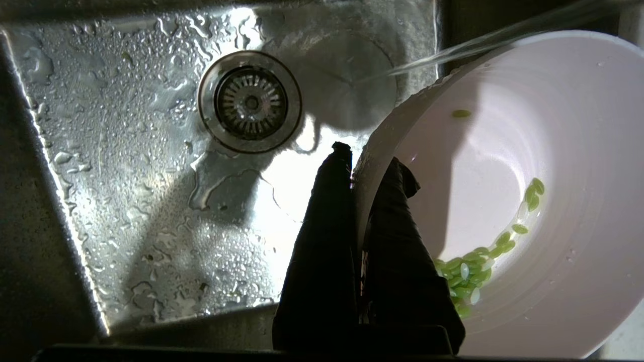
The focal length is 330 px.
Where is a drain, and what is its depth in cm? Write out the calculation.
Location: (249, 91)
Opposite edges: (198, 102), (301, 102)
Span in the image = 301 - 198 = 103 px
Physical span ~ 11.7 cm
Distance = focal length * physical span / span in the image = 330 * 11.7 / 103 = 37.5 cm
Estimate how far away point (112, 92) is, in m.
0.357
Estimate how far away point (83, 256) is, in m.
0.394
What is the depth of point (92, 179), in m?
0.375
